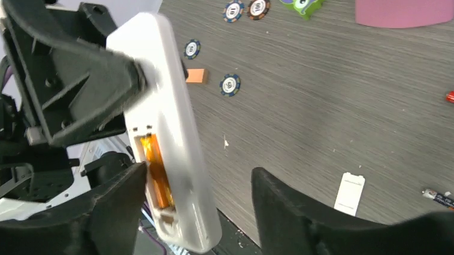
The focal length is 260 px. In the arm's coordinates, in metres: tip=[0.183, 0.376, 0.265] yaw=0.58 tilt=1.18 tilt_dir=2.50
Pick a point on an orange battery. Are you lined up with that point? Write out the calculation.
Orange battery: pixel (154, 164)
Where the gripper would land if lowered straight down: (198, 171)
Offset right in the image ~ -0.015 m
Offset up in the image ~ 0.004 m
Image right, in the arm's axes = (cos(yaw), sin(yaw)) = (cos(0.58), sin(0.58)) = (0.836, 0.548)
Image up, in the arm's axes = (-sin(yaw), cos(yaw)) = (-0.548, 0.836)
Move = offset right * image right + offset up * image up = -0.015 * (0.836, 0.548) + 0.004 * (-0.548, 0.836) = (-0.015, -0.005) m
Target = tip + move = (0.183, 0.376) + (-0.015, -0.005) = (0.168, 0.371) m
Distance to move = sqrt((-0.015)**2 + (-0.005)**2) = 0.016 m
Lined up (within 0.02 m)? 0.016 < 0.02, so yes
